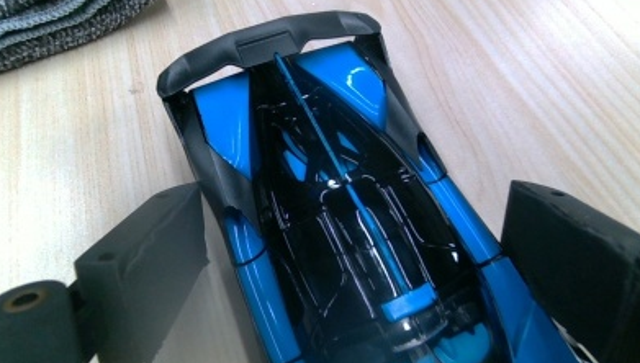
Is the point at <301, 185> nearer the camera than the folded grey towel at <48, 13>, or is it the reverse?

the point at <301, 185>

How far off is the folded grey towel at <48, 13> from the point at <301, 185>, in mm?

125 mm or so.

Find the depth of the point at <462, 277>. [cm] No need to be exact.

Roughly 8 cm from the viewpoint.

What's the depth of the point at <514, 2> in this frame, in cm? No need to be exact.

Estimated at 17 cm.

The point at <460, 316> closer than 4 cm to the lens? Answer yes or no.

no

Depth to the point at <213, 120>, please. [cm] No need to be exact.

It's 9 cm away.

